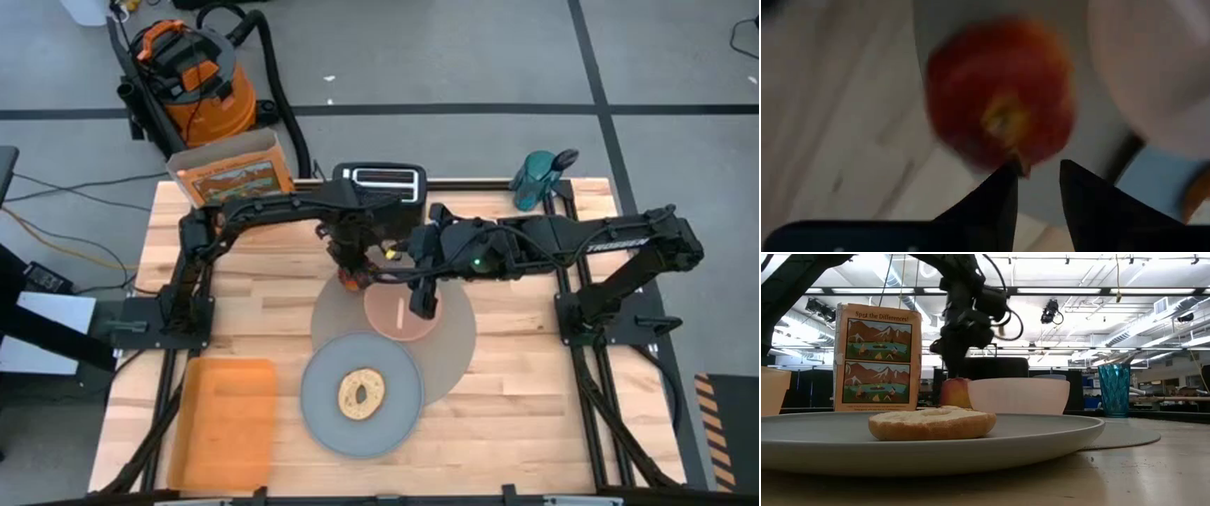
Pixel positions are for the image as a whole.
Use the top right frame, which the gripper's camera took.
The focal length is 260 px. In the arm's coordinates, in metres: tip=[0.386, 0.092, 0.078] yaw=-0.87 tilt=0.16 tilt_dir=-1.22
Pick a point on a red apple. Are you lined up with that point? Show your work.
Red apple: at (998, 102)
Where the gripper would land: (1038, 160)
Error right in the picture ≈ -0.017 m
Error up in the picture ≈ 0.028 m
Picture right, in the arm's axes = (cos(yaw), sin(yaw)) = (cos(-0.87), sin(-0.87)) = (0.645, -0.764)
Picture up, in the arm's axes = (-sin(yaw), cos(yaw)) = (0.764, 0.645)
Move = error right × picture right + error up × picture up = -0.017 × (0.645, -0.764) + 0.028 × (0.764, 0.645) = (0.010, 0.031) m
Target = tip + move = (0.386, 0.092) + (0.010, 0.031) = (0.396, 0.123) m
Distance to move = √(0.010² + 0.031²) = 0.033 m
Lined up (within 0.02 m)? 0.033 ≥ 0.02, so no
